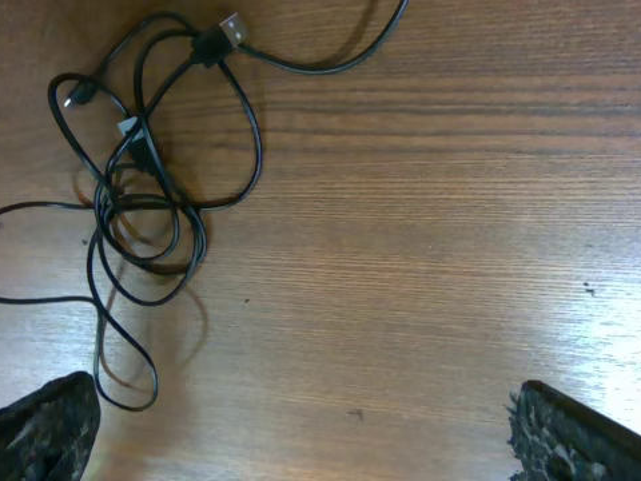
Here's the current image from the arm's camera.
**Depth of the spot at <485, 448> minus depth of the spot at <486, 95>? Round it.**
7cm

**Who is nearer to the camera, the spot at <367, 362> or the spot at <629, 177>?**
the spot at <629, 177>

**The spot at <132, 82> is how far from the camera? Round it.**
25cm

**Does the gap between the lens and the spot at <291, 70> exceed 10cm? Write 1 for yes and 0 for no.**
1

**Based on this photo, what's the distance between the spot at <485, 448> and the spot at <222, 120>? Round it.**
27cm

